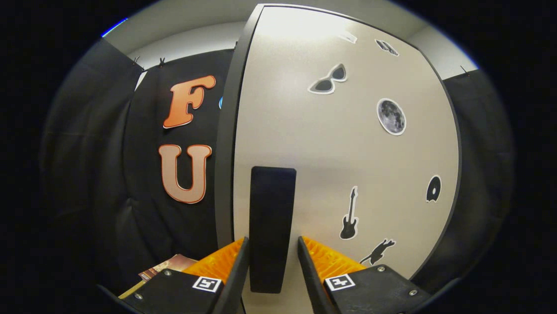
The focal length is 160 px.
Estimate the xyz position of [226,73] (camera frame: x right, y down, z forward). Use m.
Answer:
(-0.259, -0.495, 0.702)

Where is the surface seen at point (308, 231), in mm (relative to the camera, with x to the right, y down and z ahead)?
(31, 85, 147)

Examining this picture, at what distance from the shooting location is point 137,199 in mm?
574

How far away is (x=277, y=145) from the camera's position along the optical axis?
0.156 metres

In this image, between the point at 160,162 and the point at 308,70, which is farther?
the point at 160,162

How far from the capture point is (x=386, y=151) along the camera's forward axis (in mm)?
156

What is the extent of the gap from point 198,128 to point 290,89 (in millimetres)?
600

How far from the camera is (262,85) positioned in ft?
0.531

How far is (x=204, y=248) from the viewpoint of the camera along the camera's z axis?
1.891 feet

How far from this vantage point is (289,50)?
16.6 centimetres

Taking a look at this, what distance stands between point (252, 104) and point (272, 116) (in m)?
0.027

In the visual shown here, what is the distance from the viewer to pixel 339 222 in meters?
0.150

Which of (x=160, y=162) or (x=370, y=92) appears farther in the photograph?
(x=160, y=162)

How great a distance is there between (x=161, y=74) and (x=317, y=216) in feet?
3.859

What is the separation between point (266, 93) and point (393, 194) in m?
0.193

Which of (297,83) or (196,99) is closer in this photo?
(297,83)

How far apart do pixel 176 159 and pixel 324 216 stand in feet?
2.238

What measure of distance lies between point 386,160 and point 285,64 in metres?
0.170

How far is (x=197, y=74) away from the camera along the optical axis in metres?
0.702

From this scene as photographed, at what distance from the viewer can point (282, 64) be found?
164 mm

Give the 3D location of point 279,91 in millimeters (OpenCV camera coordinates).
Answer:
(2, -80, 161)
